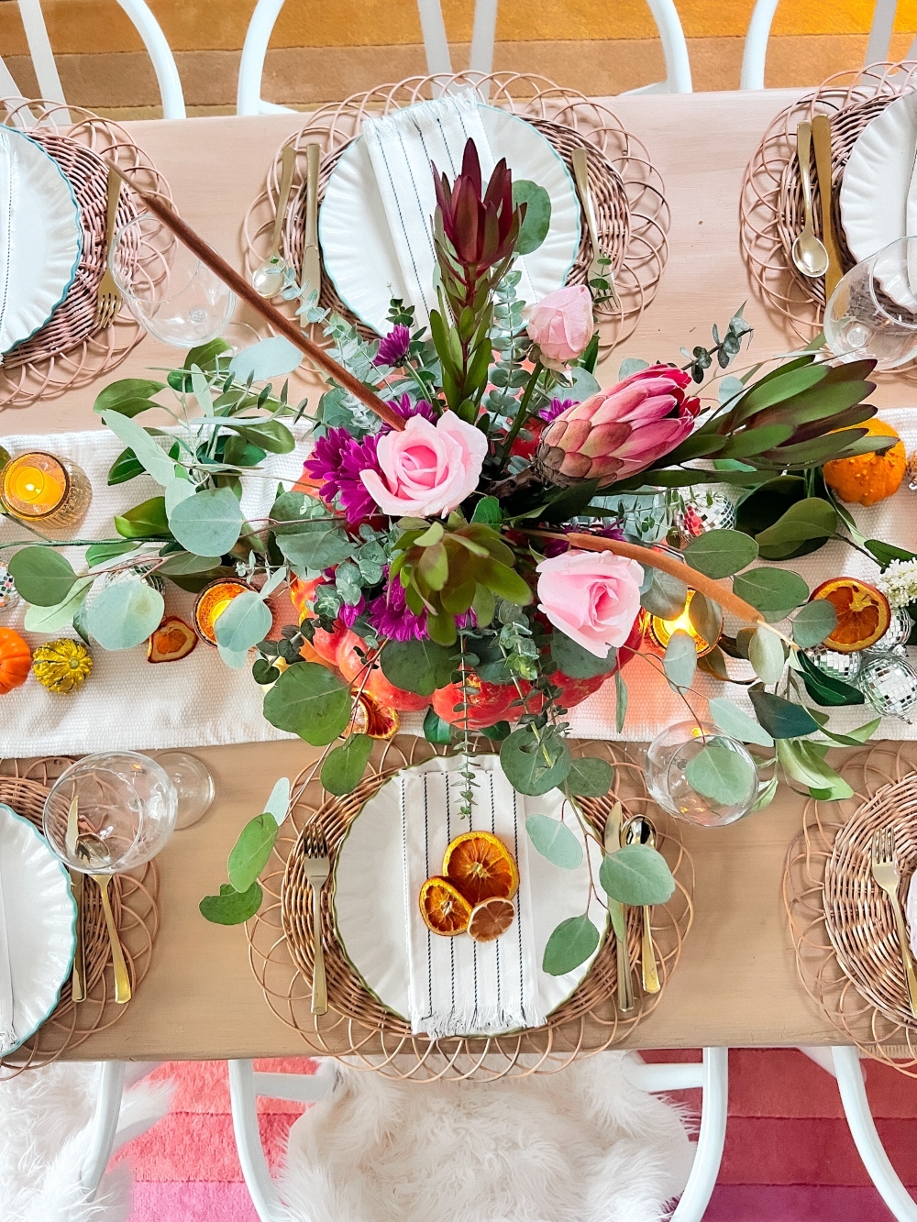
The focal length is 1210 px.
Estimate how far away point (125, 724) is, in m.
1.247
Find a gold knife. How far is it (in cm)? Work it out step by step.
Pixel: (79, 901)
Edge pixels: (73, 798), (79, 998)
Apparent span = √((79 - 73)² + (998 - 798)²) = 200 px
Real span ≈ 20.0 cm
Depth = focal length · real span / apparent span = 1210 · 20.0 / 200 = 121.0 cm
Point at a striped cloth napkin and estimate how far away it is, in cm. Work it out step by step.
Pixel: (461, 960)
Edge pixels: (451, 762), (479, 1033)
Apparent span = √((479 - 451)² + (1033 - 762)²) = 272 px
Real span ≈ 27.2 cm
Depth = focal length · real span / apparent span = 1210 · 27.2 / 272 = 121.0 cm
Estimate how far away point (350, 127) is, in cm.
138.2
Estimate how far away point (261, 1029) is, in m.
1.216
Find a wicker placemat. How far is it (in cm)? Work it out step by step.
Pixel: (392, 1030)
Edge pixels: (252, 946), (681, 942)
Apparent span = √((681 - 252)² + (946 - 942)²) = 429 px
Real span ≈ 43.1 cm
Depth = focal length · real span / apparent span = 1210 · 43.1 / 429 = 121.6 cm
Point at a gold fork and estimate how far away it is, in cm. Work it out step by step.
Pixel: (315, 881)
Edge pixels: (315, 828), (321, 1013)
Apparent span = √((321 - 315)² + (1013 - 828)²) = 185 px
Real span ≈ 18.7 cm
Depth = focal length · real span / apparent span = 1210 · 18.7 / 185 = 122.3 cm
